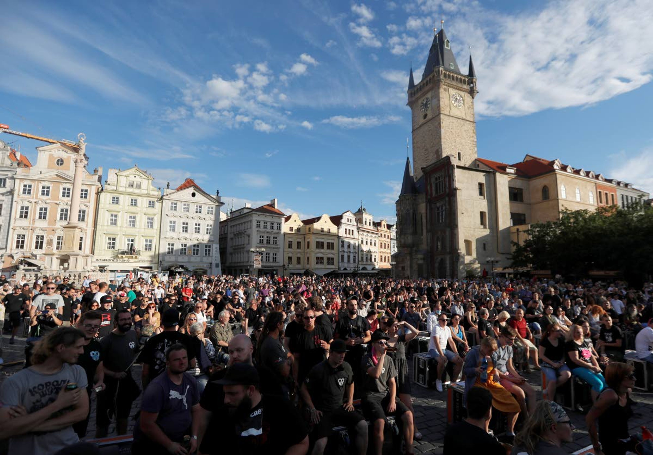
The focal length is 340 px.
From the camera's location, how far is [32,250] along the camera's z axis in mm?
36312

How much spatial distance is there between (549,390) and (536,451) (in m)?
3.81

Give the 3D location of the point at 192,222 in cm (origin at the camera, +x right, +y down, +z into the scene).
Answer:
(-1796, -65, 4541)

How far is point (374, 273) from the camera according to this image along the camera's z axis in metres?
65.6

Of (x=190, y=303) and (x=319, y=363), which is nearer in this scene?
(x=319, y=363)

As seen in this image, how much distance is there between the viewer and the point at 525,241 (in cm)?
3725

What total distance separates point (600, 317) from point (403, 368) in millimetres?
7672

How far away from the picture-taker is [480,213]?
4397 cm

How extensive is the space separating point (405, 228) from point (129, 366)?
155 feet

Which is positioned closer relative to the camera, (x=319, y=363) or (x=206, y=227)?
(x=319, y=363)

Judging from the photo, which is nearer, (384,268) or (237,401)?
(237,401)

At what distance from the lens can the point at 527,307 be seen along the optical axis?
41.9 ft

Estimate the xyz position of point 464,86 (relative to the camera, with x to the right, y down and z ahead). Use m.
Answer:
(22.17, -22.80, 54.66)

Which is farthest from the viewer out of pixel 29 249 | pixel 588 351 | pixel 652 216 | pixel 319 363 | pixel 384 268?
pixel 384 268

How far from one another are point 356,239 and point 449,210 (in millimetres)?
23141

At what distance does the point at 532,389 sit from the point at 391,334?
2.25m

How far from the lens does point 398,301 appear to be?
13.8 meters

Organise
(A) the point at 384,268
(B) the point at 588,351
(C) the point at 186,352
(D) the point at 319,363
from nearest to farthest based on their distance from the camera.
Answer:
(C) the point at 186,352
(D) the point at 319,363
(B) the point at 588,351
(A) the point at 384,268

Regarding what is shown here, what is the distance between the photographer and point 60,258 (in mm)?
22891

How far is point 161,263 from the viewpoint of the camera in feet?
141

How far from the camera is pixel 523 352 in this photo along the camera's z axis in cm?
815

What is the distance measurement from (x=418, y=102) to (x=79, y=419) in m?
62.1

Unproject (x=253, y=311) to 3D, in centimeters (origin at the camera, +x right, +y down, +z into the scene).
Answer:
(-247, 285, 1146)
